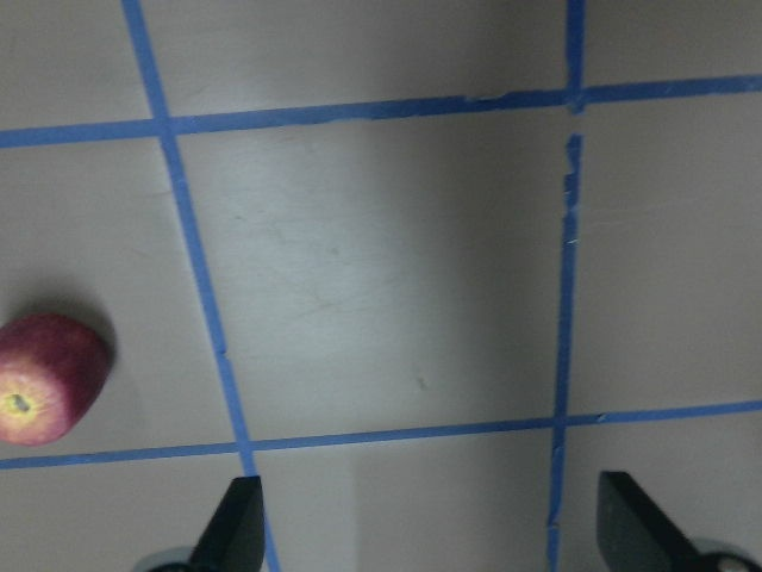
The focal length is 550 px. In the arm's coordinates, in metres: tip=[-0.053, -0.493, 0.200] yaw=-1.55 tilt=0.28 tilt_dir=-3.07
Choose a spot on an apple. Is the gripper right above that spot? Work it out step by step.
Apple: pixel (54, 358)
Going straight down, the gripper lands at: (399, 252)
Offset right in the picture ≈ -0.223 m
Offset up in the picture ≈ -0.057 m
Picture right, in the arm's axes = (cos(yaw), sin(yaw)) = (cos(-1.55), sin(-1.55)) = (0.021, -1.000)
Picture up, in the arm's axes = (-sin(yaw), cos(yaw)) = (1.000, 0.021)
Move = offset right * picture right + offset up * picture up = -0.223 * (0.021, -1.000) + (-0.057) * (1.000, 0.021) = (-0.062, 0.222) m
New position = tip + move = (-0.053, -0.493) + (-0.062, 0.222) = (-0.115, -0.271) m
Length of the move = sqrt((-0.062)^2 + 0.222^2) = 0.230 m
Lined up (within 0.02 m)? 0.230 >= 0.02, so no
